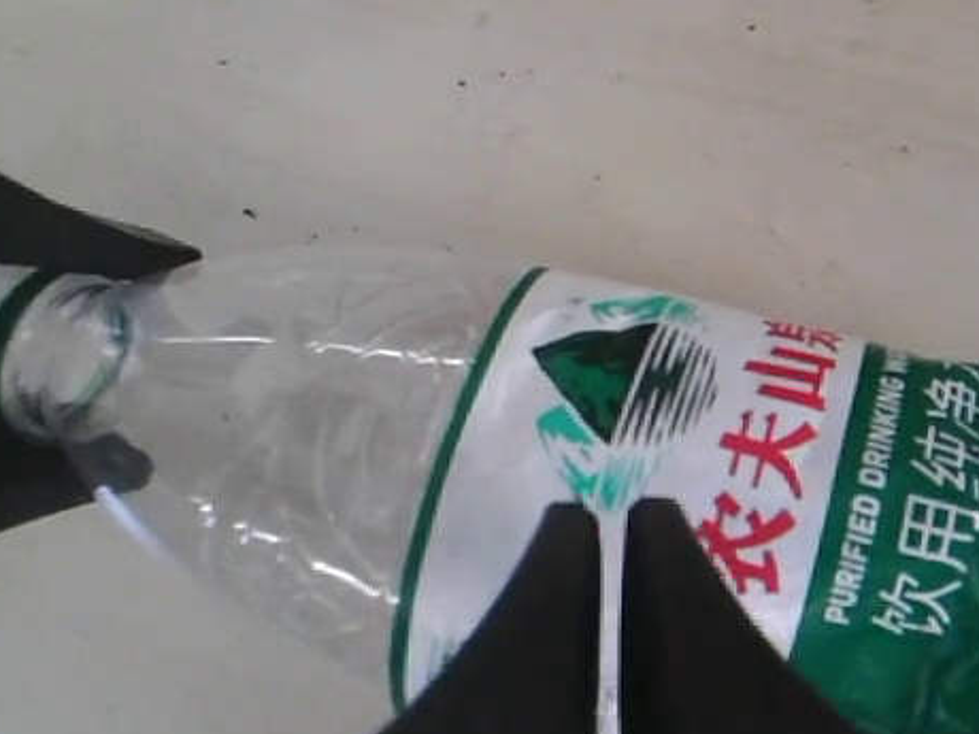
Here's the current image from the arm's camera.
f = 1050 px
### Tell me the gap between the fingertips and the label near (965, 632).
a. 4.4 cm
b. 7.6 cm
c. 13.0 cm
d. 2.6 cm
a.

